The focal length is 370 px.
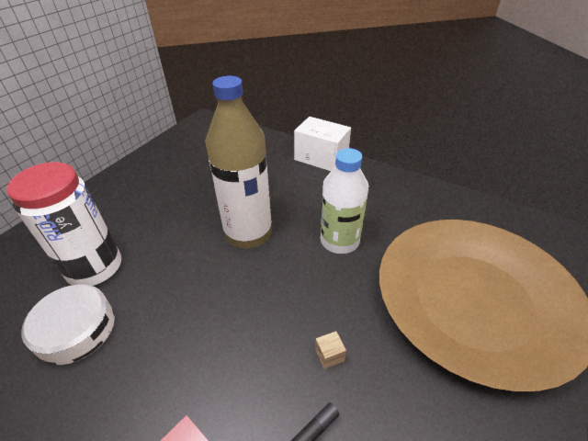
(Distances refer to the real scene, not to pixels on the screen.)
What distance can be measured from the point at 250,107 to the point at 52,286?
1982mm

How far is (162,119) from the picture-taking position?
0.867 metres

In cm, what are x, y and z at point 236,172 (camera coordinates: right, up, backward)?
(-6.6, 5.5, -42.4)

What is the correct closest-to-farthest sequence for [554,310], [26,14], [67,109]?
[554,310] < [26,14] < [67,109]

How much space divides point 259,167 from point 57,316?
0.274 meters

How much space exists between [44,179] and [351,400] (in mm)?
389

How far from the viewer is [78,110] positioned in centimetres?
68.7

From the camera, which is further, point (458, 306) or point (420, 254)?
point (420, 254)

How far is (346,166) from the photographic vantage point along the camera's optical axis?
16.57 inches

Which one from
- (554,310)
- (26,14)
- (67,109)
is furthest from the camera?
(67,109)

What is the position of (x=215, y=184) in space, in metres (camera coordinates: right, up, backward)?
(-0.096, 0.045, -0.455)

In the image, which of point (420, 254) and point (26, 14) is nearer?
point (420, 254)

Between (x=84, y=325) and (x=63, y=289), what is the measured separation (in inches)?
2.46

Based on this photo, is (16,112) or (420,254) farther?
(16,112)

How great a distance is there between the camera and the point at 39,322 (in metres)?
0.396

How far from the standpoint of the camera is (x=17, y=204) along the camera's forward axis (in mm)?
375

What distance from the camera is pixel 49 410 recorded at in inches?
14.35

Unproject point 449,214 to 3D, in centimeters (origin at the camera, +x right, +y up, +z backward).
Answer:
(23.5, 0.9, -55.8)

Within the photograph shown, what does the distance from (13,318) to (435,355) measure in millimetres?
481

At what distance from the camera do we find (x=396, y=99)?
7.706 ft

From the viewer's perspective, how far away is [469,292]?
0.452m

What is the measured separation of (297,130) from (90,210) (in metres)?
0.341

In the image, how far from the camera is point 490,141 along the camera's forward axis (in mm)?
1984
